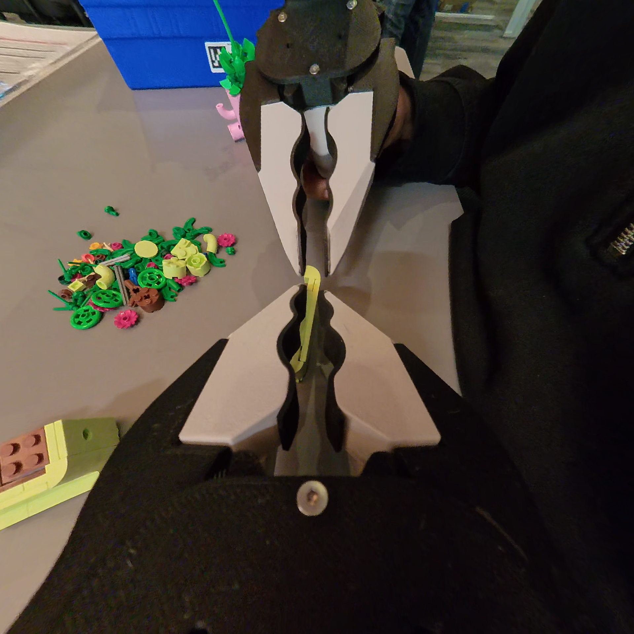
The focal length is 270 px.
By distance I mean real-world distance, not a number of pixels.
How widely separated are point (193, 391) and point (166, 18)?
1.496 ft

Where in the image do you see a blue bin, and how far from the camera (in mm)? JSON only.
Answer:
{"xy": [164, 44], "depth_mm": 328}

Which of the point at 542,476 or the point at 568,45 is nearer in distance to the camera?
the point at 542,476

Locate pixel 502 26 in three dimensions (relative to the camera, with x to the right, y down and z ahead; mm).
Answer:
(1985, -3113, 2848)

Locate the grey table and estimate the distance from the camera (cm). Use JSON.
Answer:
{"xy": [103, 154], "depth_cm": 28.9}

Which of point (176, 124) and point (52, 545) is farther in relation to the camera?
point (176, 124)

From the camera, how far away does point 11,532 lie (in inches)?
5.16

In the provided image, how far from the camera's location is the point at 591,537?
109 millimetres

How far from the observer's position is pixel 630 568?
97 mm

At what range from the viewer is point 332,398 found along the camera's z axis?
0.076m

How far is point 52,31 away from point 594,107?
76.9cm

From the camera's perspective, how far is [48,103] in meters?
0.337

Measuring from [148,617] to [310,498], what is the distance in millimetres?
28

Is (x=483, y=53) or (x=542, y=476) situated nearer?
(x=542, y=476)

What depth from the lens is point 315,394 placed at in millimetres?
170

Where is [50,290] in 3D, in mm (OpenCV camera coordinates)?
(-201, -20, 201)

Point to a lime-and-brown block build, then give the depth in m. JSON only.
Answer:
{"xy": [51, 456], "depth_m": 0.112}

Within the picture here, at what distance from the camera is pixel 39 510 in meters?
0.130

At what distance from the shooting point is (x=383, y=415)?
70 mm

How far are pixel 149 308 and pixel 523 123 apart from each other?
0.955 ft
